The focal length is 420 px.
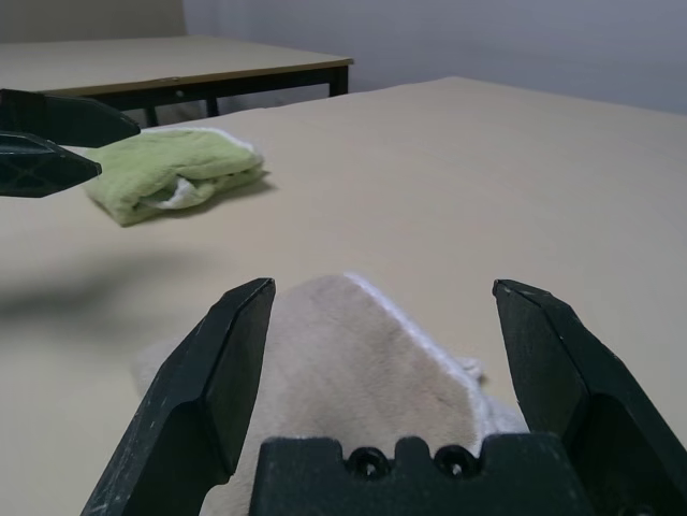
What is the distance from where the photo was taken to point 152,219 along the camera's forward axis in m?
0.40

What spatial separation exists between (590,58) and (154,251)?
113.6cm

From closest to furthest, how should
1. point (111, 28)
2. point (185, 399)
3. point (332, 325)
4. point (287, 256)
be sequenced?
point (185, 399) → point (332, 325) → point (287, 256) → point (111, 28)

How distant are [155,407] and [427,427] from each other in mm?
126

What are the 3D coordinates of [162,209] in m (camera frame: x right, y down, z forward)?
(-0.167, -0.046, 0.398)

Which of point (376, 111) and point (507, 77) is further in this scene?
point (507, 77)

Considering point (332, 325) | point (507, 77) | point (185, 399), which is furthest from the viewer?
point (507, 77)

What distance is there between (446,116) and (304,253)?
1.773 ft

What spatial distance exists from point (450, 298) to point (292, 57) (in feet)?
4.59

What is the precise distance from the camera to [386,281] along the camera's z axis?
0.33 m

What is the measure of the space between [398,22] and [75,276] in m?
1.49

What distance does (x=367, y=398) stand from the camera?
18.4 cm

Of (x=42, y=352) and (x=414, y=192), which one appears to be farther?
(x=414, y=192)

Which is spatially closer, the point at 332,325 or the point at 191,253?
the point at 332,325

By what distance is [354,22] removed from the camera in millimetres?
1643

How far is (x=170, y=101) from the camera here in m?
1.14

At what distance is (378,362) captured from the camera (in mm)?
197

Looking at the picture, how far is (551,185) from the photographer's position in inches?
19.70

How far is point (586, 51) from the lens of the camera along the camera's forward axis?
1.04 meters

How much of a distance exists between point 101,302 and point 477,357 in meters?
0.26

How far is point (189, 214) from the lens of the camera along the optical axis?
41.3cm

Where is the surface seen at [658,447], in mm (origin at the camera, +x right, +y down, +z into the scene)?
(51, 30, 68)

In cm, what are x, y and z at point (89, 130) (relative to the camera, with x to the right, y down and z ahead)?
(-15.7, -8.0, 26.4)
